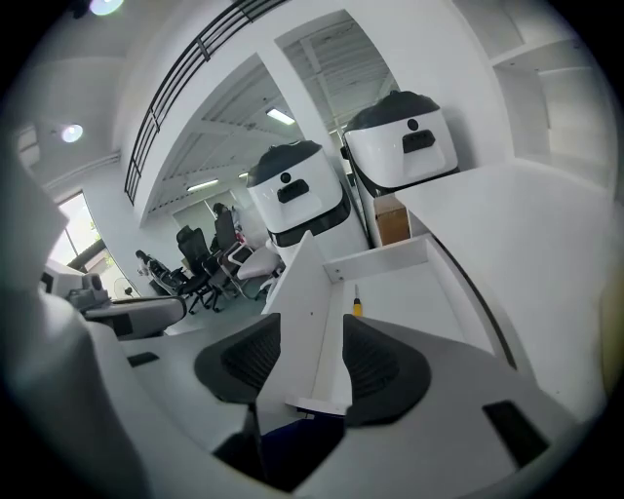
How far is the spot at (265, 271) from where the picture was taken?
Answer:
About 118.8 centimetres.
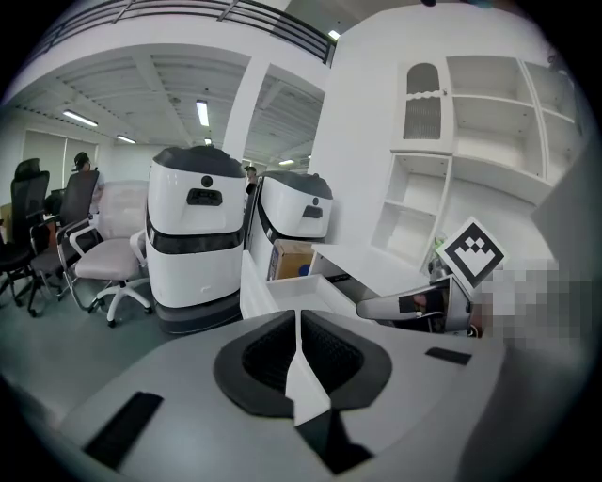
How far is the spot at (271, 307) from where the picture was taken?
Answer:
About 21.7 centimetres.
